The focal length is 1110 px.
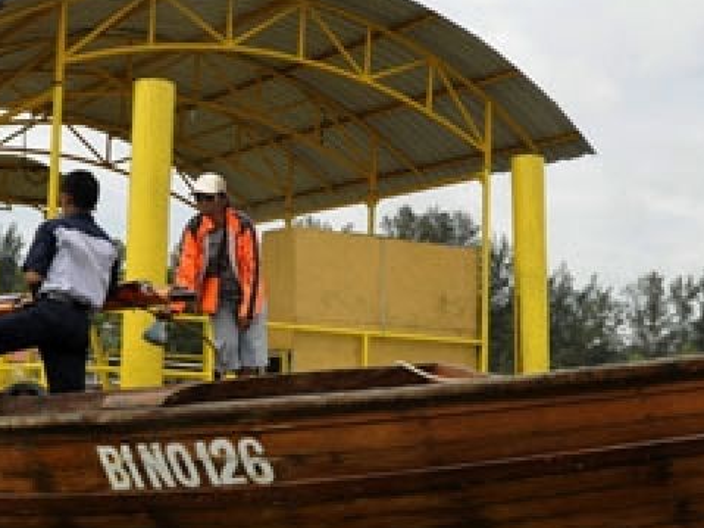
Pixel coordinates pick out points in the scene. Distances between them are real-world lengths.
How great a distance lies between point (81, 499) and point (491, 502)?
1990 mm

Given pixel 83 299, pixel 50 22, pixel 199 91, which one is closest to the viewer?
pixel 83 299

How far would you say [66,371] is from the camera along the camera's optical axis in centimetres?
583

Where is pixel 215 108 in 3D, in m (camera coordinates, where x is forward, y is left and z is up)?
(13.50, 1.66, 1.87)

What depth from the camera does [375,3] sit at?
11.4 meters

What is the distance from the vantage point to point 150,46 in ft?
34.0

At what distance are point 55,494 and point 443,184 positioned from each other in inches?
384

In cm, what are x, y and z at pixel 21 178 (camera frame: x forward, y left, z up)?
(1698, 512, 131)

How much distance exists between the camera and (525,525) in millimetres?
4355

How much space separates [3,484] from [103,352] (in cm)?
616

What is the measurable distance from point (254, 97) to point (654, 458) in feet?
33.8

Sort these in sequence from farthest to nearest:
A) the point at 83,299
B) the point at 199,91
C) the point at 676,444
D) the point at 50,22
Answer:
the point at 199,91 → the point at 50,22 → the point at 83,299 → the point at 676,444

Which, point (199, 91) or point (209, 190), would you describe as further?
point (199, 91)

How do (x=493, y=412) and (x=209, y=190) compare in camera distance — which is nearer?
(x=493, y=412)

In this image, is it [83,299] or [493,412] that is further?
[83,299]

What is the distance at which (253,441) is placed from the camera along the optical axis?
14.9 ft

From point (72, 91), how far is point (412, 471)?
1012cm

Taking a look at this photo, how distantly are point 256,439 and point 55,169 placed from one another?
261 inches

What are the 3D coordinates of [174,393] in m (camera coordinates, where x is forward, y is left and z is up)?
(4.98, 0.81, -0.59)

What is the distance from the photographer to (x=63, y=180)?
18.9ft

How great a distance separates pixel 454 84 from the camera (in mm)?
12826

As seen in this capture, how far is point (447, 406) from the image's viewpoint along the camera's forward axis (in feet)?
13.9

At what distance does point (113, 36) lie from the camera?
12.6 m
